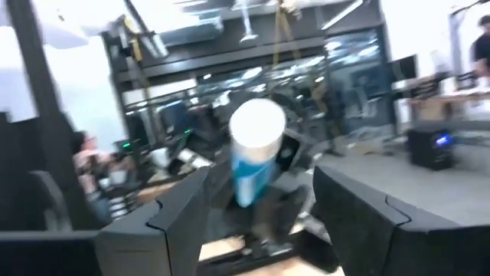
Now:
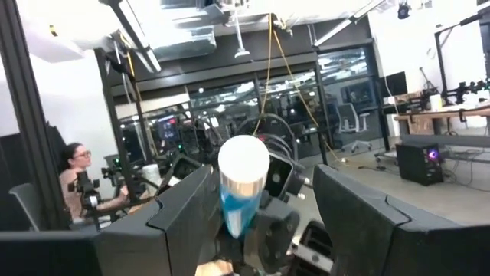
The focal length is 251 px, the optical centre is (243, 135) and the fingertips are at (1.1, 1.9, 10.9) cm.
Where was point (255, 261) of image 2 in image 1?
[265, 229]
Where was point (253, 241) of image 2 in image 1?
[263, 211]
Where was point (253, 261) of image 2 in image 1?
[263, 230]
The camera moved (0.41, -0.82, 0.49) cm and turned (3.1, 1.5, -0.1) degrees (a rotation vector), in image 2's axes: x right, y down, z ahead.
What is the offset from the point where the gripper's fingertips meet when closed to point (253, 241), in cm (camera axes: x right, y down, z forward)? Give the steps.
Match in image 1: (263, 211)
Lens distortion: small
Without the rotation = (263, 211) rotated by (-3.1, -1.5, 0.1) degrees = (257, 226)
Disparity in y = 226 - 241 = -15 px
Pixels from centre = 226 - 135 = 91 px
Depth = (focal length · move down - pixels from centre · move ahead) / disparity = (251 · (-0.82) - 91 · 0.49) / (-15) = (-205.82 - 44.59) / (-15) = -250.41 / (-15) = 16.7 cm
Right of the camera = (x - centre x) · depth / focal length = (253 - 243) · 16.7 / 251 = 0.7 cm
Down from the camera = (y - centre y) · depth / focal length = (241 - 135) · 16.7 / 251 = 7.1 cm
Offset = (right, down, depth) - fingertips = (0.7, 7.1, 16.7) - (1.1, 1.9, 10.9) = (-0.4, 5.2, 5.8) cm
If I closed now, would that point be between the fingertips? no
